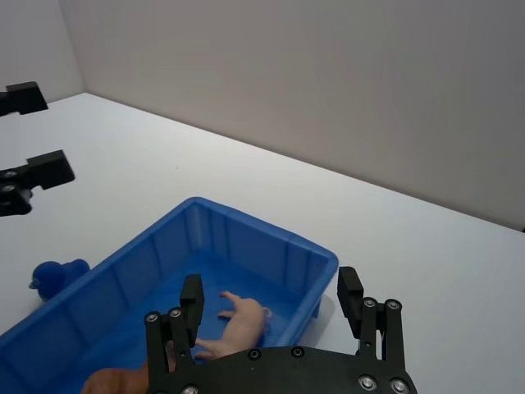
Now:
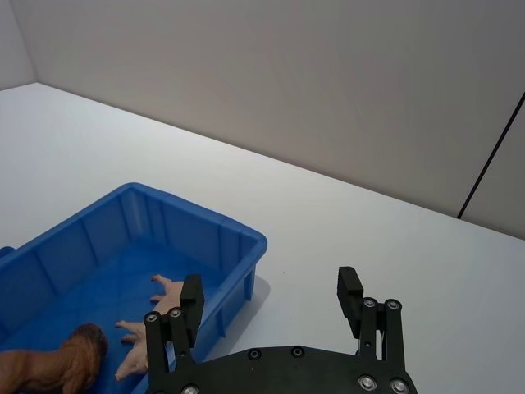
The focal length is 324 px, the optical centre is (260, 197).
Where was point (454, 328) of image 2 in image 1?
out of view
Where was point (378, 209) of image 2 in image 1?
[439, 222]
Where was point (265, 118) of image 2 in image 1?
[316, 128]
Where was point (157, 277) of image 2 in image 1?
[225, 293]
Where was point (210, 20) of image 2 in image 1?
[263, 31]
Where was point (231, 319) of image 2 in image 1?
[300, 338]
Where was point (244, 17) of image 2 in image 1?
[299, 27]
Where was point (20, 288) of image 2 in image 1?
[99, 303]
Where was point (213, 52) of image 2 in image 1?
[265, 63]
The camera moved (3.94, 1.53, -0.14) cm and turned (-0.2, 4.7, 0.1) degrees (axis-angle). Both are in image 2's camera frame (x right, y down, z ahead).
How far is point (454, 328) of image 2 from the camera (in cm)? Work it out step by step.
In image 1: out of view, so can't triangulate
Depth ~ 31.0 cm
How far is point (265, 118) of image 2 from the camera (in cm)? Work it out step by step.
In image 1: (316, 128)
Lens distortion: small
Without the rotation = (316, 128) rotated by (0.2, -4.7, -0.1) degrees = (289, 127)
Shift in x = 289 - 265 = 24 px
Pixels from centre = 289 - 260 = 29 px
Depth = (focal length * move right - pixels from centre * move ahead) / shift = (324 * 3.94 - 29 * (-0.14)) / 24 = (1276.56 - (-4.06)) / 24 = 1280.62 / 24 = 53.4 cm
